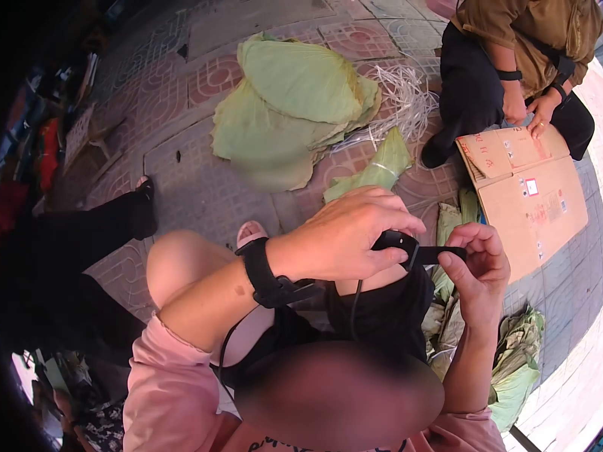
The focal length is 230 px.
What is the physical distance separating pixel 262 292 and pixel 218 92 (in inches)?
37.28

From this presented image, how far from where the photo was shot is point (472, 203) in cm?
59.2

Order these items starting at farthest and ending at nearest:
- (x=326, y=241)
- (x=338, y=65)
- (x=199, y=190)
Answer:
(x=199, y=190) → (x=338, y=65) → (x=326, y=241)

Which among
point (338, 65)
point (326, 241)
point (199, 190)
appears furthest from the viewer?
point (199, 190)

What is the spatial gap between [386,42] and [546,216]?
96.4 centimetres

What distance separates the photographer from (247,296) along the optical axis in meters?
0.188

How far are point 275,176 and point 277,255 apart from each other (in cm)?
54.9

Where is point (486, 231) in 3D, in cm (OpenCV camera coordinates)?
(18.6, 0.4, 18.0)

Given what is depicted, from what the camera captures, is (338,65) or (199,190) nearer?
(338,65)

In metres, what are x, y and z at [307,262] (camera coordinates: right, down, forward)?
(0.004, 0.030, 0.187)

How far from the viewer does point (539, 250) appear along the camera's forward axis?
1.221 ft

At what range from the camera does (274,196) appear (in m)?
0.733

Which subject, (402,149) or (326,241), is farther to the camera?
(402,149)

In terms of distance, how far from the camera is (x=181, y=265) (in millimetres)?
241

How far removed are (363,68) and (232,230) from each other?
78.5 centimetres

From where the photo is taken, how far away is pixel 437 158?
2.123 ft

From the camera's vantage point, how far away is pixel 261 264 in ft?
0.611

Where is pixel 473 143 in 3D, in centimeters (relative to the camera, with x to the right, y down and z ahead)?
(41.4, -21.7, 43.2)

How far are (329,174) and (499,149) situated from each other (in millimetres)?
518

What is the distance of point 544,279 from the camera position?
0.597 metres

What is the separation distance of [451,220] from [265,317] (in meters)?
0.615

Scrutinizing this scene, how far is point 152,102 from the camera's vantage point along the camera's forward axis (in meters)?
0.908

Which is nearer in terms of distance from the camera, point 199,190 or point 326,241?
point 326,241
